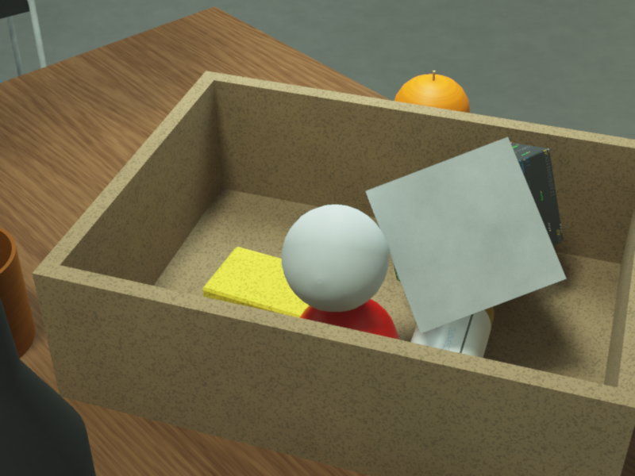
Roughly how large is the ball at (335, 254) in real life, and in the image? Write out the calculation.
True size: about 7.2 cm
Opposite edges: (335, 205), (335, 311)
Apparent size = 311 - 205 = 106 px
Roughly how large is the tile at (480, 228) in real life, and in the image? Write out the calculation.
True size: about 10.7 cm
Opposite edges: (393, 262), (536, 207)
Apparent size = sqrt((536 - 393)^2 + (262 - 207)^2) = 153 px
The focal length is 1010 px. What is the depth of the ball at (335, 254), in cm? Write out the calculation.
Depth = focal length * true size / apparent size = 1010 * 7.2 / 106 = 68.6 cm
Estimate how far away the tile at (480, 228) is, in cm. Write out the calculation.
Depth = focal length * true size / apparent size = 1010 * 10.7 / 153 = 70.6 cm
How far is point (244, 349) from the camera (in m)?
0.666
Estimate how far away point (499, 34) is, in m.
2.594
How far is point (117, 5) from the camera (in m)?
2.736
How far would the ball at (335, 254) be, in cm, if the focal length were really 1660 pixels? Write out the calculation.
Depth = focal length * true size / apparent size = 1660 * 7.2 / 106 = 112.8 cm
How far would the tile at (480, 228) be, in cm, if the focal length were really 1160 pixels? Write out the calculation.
Depth = focal length * true size / apparent size = 1160 * 10.7 / 153 = 81.1 cm
